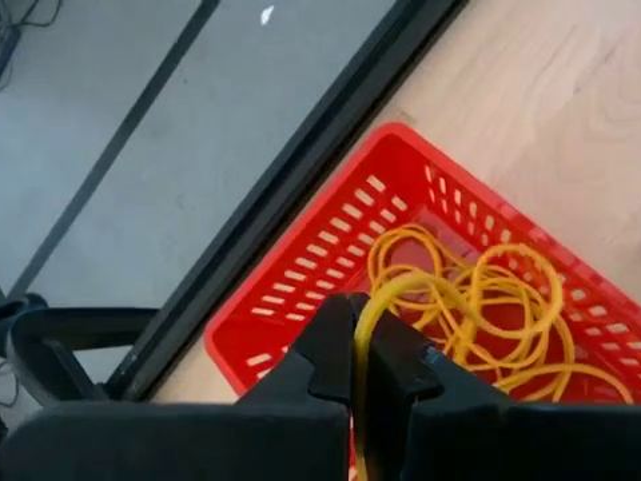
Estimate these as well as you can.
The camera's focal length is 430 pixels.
Query: What's the z-distance of the spot at pixel (307, 372) from the camera (centimeters)? A rough figure will do. Don't use digits.
Result: Seven centimetres
Query: What's the camera depth reading for the spot at pixel (160, 36) (centimeters)? A rough figure will do. Don't use digits.
Result: One hundred forty-eight centimetres
Query: Which is the closer of the two, the spot at pixel (253, 48) or the spot at pixel (621, 261)?
Result: The spot at pixel (621, 261)
Query: checking depth order, the spot at pixel (554, 123) or the spot at pixel (132, 230) nearer the camera?
Result: The spot at pixel (554, 123)
Query: the depth at the spot at pixel (461, 34) (centimeters)? A rough figure will do. Don't use digits.
Result: Twenty centimetres
Query: Say how far the spot at pixel (307, 372) is from the spot at pixel (621, 261). In centimeters, please. A rough figure will do. Don't use digits.
Result: Fifteen centimetres
Query: How far is the spot at pixel (554, 123) from the spot at pixel (461, 34) (centimeters)? A rough figure will do. Don't use digits.
Result: Six centimetres
